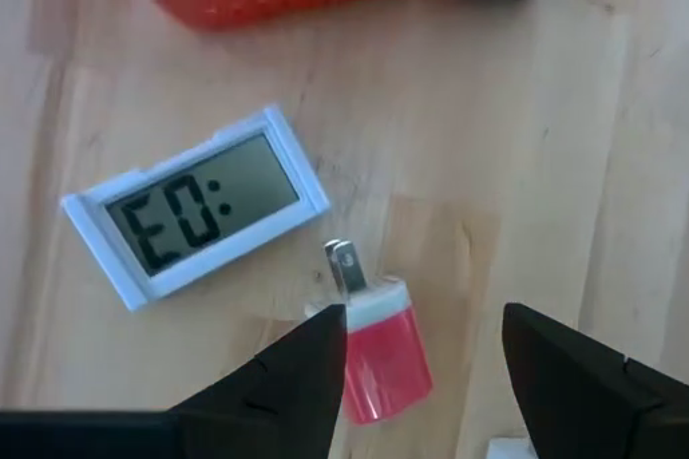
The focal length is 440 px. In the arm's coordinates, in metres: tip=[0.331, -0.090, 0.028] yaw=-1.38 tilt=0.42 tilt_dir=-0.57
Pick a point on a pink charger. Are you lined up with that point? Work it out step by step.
Pink charger: at (384, 360)
Where the gripper would land: (410, 308)
Error right in the image ≈ -0.008 m
Error up in the image ≈ -0.014 m
Image right, in the arm's axes = (cos(yaw), sin(yaw)) = (cos(-1.38), sin(-1.38)) = (0.190, -0.982)
Image up, in the arm's axes = (-sin(yaw), cos(yaw)) = (0.982, 0.190)
Move = error right · image right + error up · image up = -0.008 · (0.190, -0.982) + (-0.014) · (0.982, 0.190) = (-0.015, 0.005) m
Goal = tip + move = (0.331, -0.090) + (-0.015, 0.005) = (0.316, -0.085) m
Length of the move = √((-0.015)² + 0.005²) = 0.016 m
Lined up (within 0.02 m)? 0.016 < 0.02, so yes
